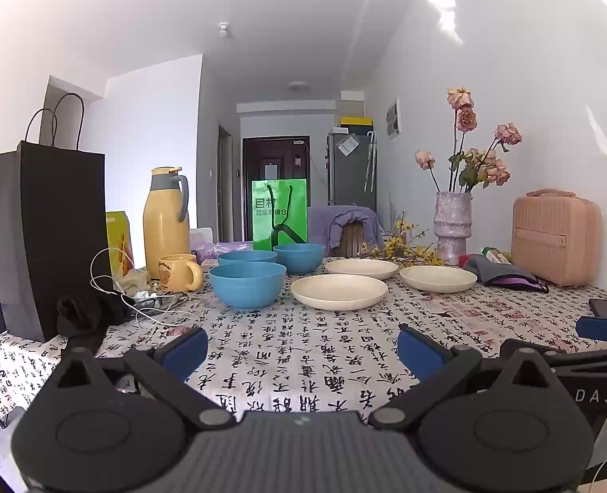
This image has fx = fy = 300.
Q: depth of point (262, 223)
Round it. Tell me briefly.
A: The camera is 88 centimeters from point (262, 223).
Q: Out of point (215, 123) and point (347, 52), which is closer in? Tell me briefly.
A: It looks like point (347, 52) is nearer.
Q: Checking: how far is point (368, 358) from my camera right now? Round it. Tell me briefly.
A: About 34 centimeters from the camera.
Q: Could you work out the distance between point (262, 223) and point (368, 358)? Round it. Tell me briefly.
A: roughly 61 centimeters
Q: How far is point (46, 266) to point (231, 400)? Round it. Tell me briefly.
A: Somewhere around 36 centimeters.
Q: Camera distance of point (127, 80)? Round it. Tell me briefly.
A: Its depth is about 267 centimeters.
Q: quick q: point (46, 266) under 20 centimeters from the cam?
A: no
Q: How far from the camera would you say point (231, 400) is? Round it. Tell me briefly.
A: Its depth is about 27 centimeters.
